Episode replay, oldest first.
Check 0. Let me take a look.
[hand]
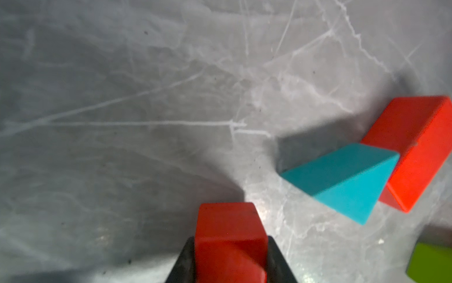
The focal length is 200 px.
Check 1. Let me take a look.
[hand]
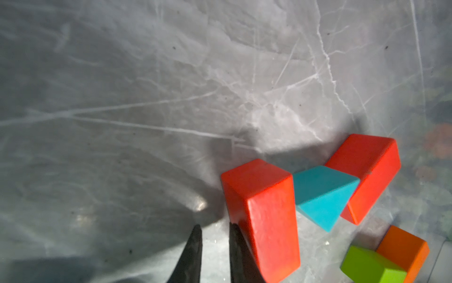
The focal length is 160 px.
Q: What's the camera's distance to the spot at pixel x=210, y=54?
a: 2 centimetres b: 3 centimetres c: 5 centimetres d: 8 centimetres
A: d
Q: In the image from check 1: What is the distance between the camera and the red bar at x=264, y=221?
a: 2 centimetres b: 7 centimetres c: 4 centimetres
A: b
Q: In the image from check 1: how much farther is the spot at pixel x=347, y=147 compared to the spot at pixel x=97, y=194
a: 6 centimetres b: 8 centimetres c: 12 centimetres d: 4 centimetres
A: a
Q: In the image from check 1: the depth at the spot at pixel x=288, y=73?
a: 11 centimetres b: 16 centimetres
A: a
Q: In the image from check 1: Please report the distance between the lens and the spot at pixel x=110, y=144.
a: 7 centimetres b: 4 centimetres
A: a
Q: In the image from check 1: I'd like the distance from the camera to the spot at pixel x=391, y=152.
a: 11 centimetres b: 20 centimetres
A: a
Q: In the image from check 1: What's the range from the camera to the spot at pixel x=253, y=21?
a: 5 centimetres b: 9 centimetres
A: b
